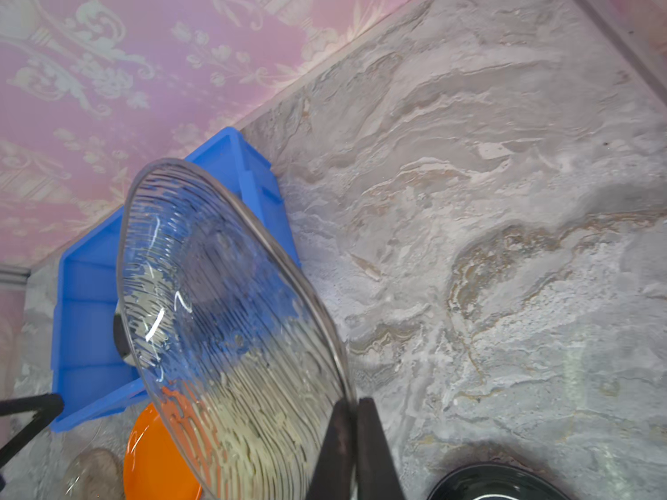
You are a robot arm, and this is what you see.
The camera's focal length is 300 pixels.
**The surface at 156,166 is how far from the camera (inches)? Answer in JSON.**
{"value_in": 5}

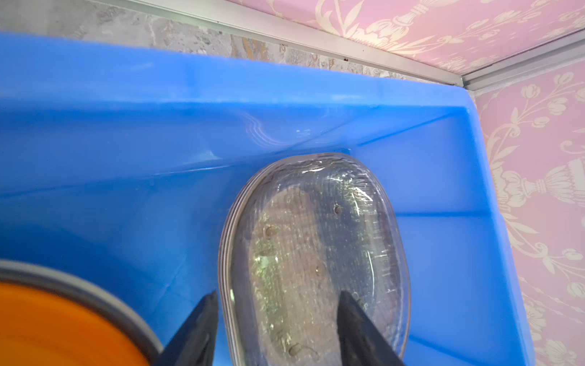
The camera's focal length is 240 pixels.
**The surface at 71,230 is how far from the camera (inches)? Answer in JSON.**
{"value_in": 4}

